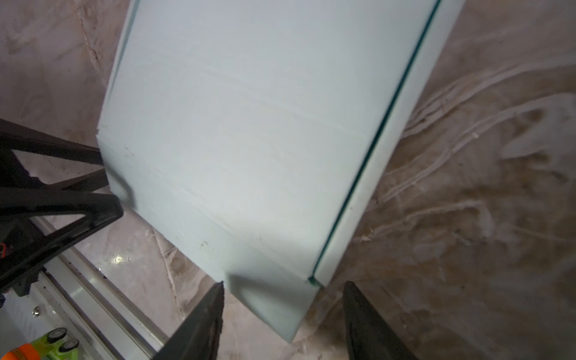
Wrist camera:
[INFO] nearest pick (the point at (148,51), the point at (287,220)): The point at (287,220).
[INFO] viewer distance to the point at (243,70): 8.5 cm.
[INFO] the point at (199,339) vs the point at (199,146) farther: The point at (199,146).
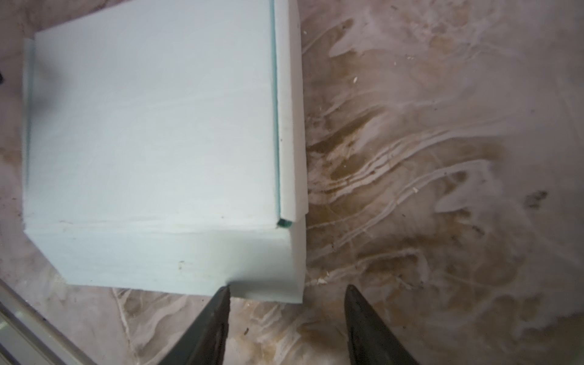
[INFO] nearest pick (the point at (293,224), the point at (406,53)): The point at (293,224).
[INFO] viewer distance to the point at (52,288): 16.5 cm.
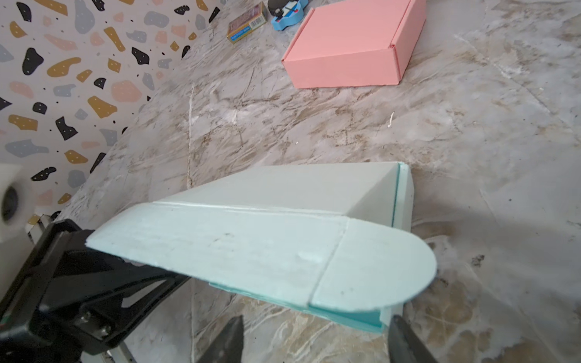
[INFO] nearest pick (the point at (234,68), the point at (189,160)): The point at (189,160).
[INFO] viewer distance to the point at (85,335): 18.7 cm.
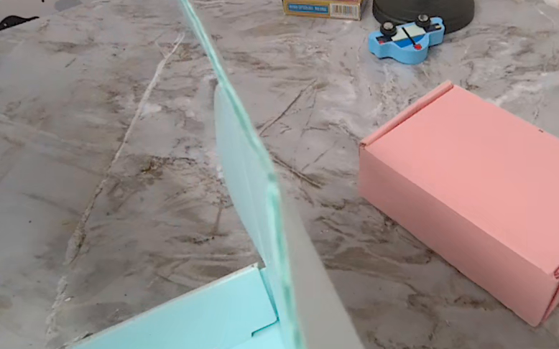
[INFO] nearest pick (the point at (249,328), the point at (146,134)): The point at (249,328).
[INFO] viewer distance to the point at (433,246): 30.1 cm.
